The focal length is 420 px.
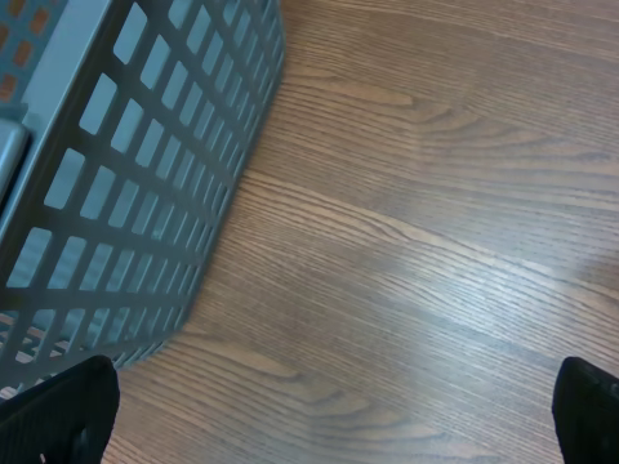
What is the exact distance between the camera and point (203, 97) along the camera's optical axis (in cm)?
27.4

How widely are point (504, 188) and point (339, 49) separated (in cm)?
21.9

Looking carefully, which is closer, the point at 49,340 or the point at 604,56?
the point at 49,340

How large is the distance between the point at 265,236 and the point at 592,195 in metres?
0.304

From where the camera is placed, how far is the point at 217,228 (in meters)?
0.385

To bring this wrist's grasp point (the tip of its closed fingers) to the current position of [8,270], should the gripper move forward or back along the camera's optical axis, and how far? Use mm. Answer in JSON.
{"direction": "forward", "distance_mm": 72}

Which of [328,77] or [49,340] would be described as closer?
[49,340]

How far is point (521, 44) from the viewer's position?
15.84 inches

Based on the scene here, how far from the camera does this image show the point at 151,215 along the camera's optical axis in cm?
26.1

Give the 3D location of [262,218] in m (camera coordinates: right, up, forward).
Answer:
(-0.046, 0.013, 0.414)

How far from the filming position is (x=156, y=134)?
0.785 ft

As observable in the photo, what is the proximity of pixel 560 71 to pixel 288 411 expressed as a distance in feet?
1.344

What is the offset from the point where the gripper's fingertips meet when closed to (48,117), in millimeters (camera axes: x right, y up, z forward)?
(-94, 74, 54)

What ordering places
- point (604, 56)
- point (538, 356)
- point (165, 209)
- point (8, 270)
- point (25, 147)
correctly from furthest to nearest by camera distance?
point (604, 56), point (538, 356), point (165, 209), point (8, 270), point (25, 147)

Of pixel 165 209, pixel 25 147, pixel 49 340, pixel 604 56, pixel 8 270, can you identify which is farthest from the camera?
pixel 604 56

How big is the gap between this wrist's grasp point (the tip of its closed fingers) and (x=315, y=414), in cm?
30.3

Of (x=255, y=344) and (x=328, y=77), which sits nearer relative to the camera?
(x=255, y=344)

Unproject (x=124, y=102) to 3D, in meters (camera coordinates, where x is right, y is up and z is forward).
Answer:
(-0.089, 0.062, 0.205)

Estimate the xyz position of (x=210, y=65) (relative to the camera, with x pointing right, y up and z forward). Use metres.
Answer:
(-0.063, 0.107, 0.271)

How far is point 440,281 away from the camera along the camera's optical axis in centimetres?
37.2

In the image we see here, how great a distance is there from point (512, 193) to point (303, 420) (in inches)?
10.98

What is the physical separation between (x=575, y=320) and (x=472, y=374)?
0.327ft

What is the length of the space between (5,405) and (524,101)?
438 mm

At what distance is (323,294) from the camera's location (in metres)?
0.390

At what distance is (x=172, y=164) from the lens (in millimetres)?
264

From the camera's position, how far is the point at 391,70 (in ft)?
1.382

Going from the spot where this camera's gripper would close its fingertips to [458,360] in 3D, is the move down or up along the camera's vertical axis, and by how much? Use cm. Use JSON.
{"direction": "down", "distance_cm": 7.7}
